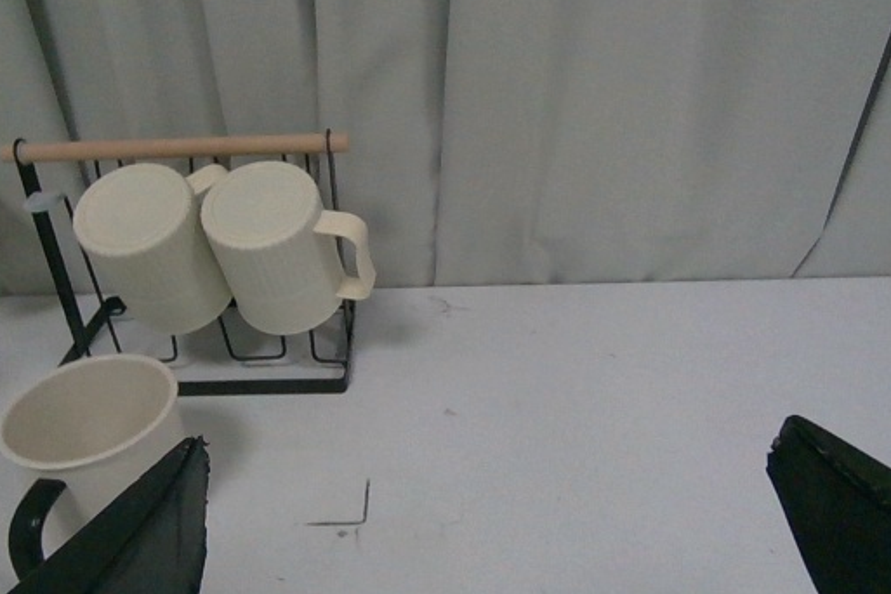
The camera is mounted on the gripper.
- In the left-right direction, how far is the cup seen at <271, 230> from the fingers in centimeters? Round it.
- Left: 9 cm
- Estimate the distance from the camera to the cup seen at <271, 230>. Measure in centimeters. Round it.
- Approximately 42 cm
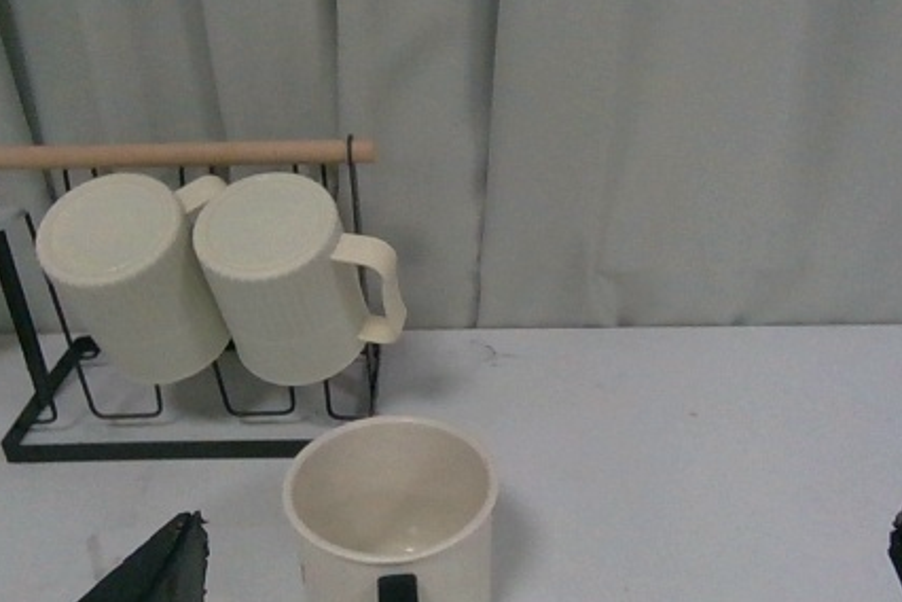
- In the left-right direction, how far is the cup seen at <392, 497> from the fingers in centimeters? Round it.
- Left: 4 cm
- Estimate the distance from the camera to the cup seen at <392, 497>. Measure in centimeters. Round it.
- Approximately 43 cm
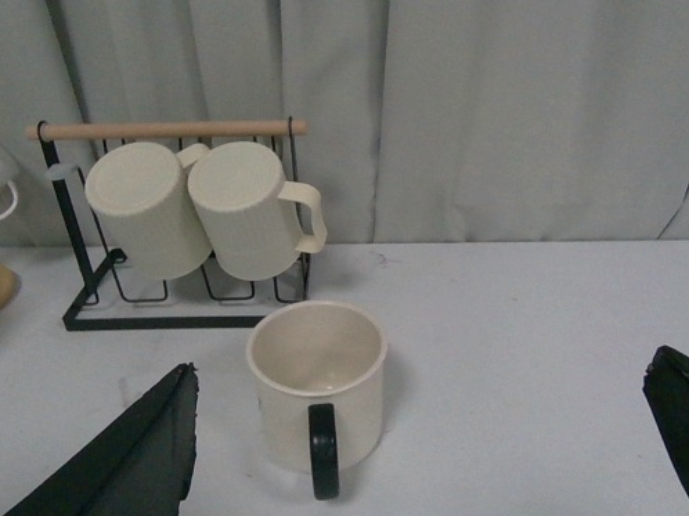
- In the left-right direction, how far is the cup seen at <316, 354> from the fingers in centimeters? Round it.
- Left: 4 cm
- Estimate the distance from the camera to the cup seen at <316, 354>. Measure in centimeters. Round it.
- Approximately 43 cm
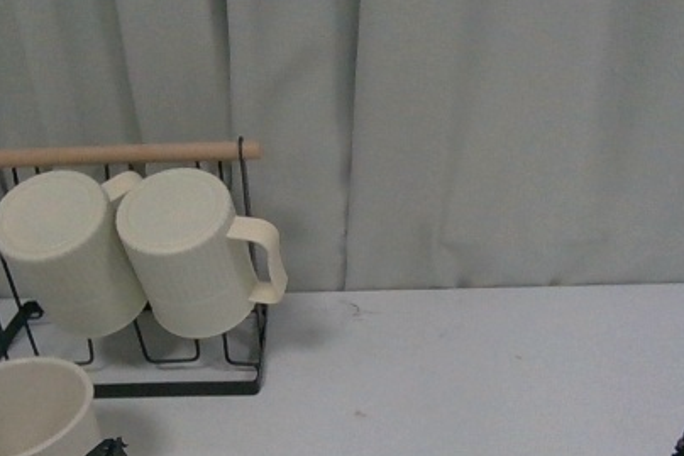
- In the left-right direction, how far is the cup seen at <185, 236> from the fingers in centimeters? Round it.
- Left: 9 cm
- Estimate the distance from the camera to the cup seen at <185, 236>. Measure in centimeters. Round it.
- Approximately 41 cm
